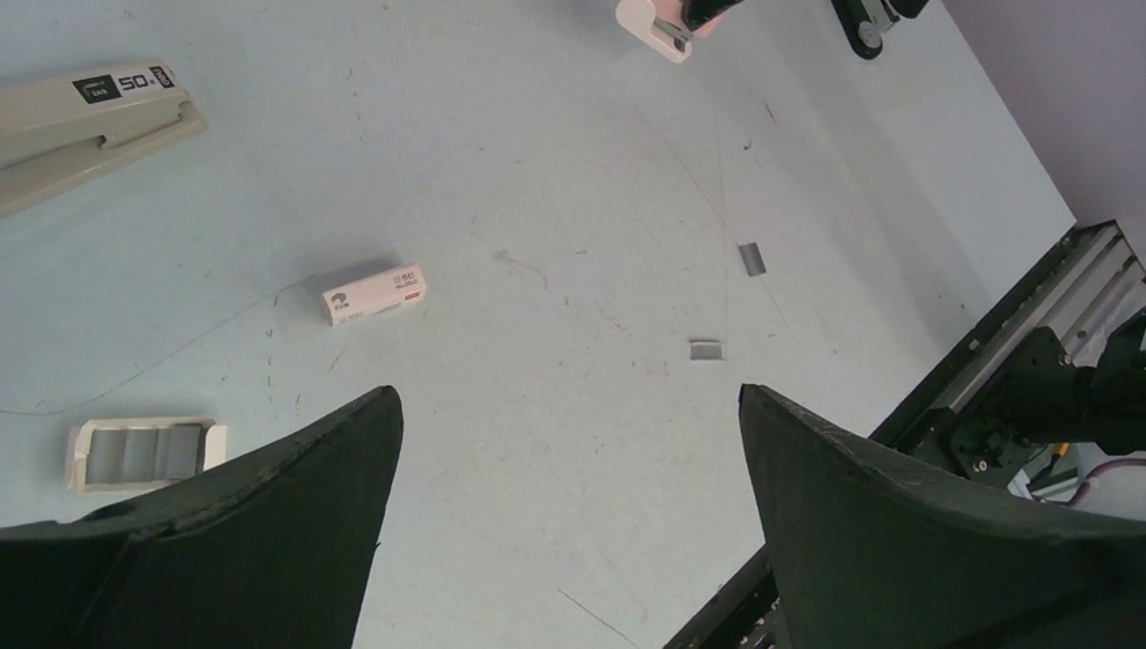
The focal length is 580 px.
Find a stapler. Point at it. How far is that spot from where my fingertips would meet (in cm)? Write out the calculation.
Where the fingertips would meet: at (569, 396), depth ≈ 14.9 cm
Stapler: at (85, 121), depth ≈ 27.7 cm
Forward = object depth - fingertip depth = 27.7 - 14.9 = 12.8 cm
Right of the fingertips ≈ -23.4 cm
Down from the fingertips ≈ -11.7 cm
Distance = sqrt(forward^2 + right^2 + down^2) = sqrt(12.8^2 + (-23.4)^2 + (-11.7)^2) = 29.1 cm
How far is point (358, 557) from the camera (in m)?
0.119
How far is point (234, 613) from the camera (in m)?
0.076
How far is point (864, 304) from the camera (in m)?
0.492
